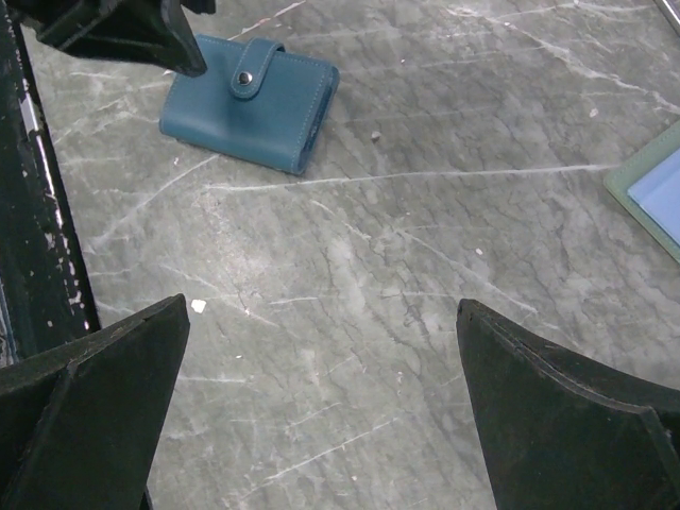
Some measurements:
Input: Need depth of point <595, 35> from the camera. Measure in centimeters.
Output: ~28.1 centimeters.
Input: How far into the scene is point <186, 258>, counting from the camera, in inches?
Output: ~12.2 inches.
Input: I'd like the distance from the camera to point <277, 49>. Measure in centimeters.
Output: ~30.4 centimeters.
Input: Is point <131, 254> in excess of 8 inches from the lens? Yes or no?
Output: Yes.
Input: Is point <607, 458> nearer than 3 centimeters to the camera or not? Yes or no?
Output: No.
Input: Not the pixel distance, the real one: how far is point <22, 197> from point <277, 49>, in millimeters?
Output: ~222 millimeters.
